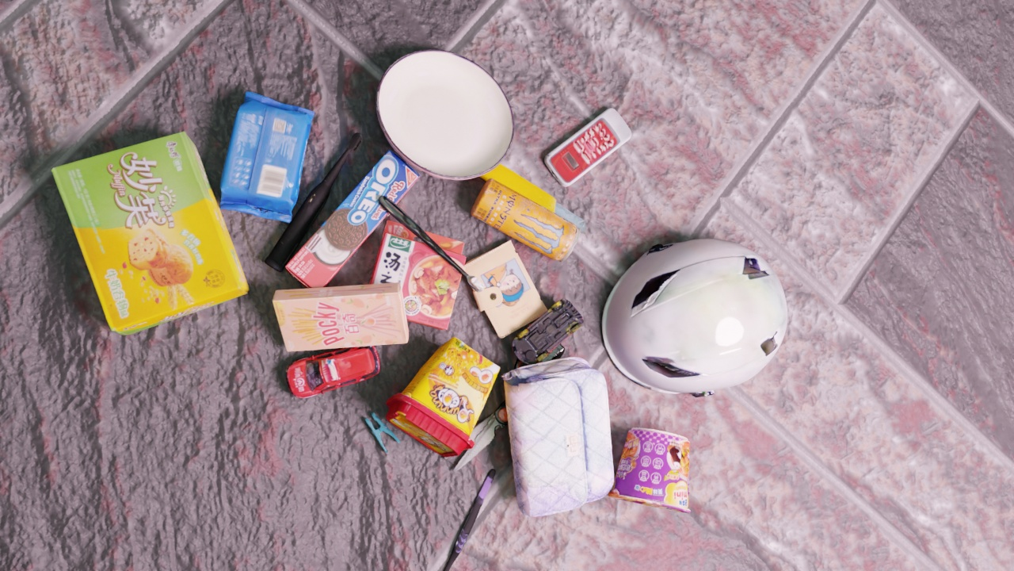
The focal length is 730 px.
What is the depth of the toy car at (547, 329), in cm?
99.4
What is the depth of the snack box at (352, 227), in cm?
95.0
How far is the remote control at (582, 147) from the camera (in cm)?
105.1
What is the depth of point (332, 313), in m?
0.903
